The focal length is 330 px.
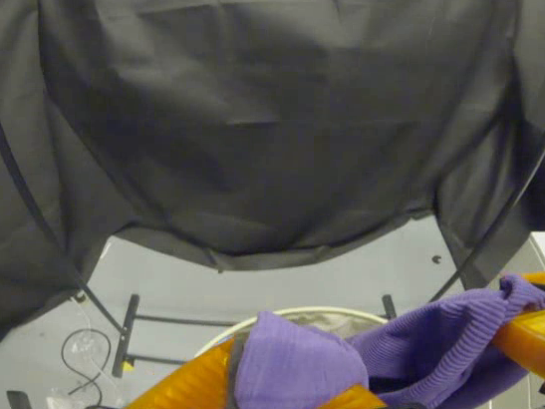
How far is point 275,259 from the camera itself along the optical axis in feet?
3.88

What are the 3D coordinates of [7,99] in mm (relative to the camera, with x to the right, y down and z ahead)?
(-774, -334, 643)

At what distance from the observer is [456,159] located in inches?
33.73

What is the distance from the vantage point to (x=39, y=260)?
91.0 cm

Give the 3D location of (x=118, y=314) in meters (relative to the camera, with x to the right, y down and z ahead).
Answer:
(-0.575, 0.490, 1.049)

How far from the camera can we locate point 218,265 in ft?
3.83

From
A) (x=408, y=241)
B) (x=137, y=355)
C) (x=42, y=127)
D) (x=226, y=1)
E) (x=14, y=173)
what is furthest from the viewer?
(x=408, y=241)

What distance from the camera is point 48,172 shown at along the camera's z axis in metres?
0.84

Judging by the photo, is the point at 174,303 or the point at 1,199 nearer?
the point at 1,199

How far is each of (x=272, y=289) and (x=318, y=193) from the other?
47.7cm

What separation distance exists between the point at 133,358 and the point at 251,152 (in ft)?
3.03

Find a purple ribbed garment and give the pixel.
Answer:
(300,370)

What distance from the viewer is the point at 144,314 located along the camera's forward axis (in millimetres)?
1059

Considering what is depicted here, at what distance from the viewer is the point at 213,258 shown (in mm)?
1165

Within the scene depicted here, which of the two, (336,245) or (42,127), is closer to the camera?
(42,127)

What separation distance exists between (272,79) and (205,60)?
0.598 feet

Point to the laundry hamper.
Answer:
[310,311]

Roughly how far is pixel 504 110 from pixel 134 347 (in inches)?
59.80

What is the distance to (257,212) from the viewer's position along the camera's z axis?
3.300 feet
